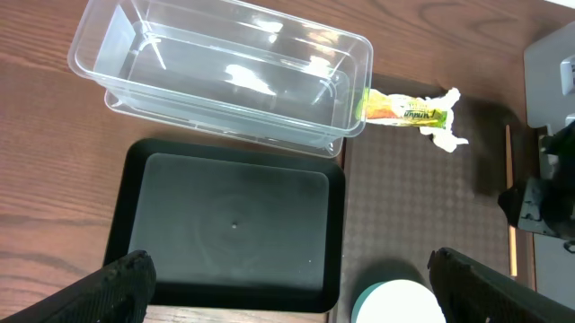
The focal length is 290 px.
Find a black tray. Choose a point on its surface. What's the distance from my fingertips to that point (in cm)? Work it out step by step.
Where the fingertips would meet: pixel (286, 265), depth: about 9.5 cm
Black tray: pixel (230, 212), depth: about 38.3 cm
Forward = object depth - fingertip depth = 38.3 - 9.5 = 28.8 cm
Right of the fingertips: about -7.6 cm
Down from the fingertips: about 3.2 cm
Total distance = sqrt(forward^2 + right^2 + down^2) = sqrt(28.8^2 + (-7.6)^2 + 3.2^2) = 30.0 cm
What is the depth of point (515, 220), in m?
0.350
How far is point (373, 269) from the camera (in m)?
0.396
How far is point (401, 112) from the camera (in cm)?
43.8
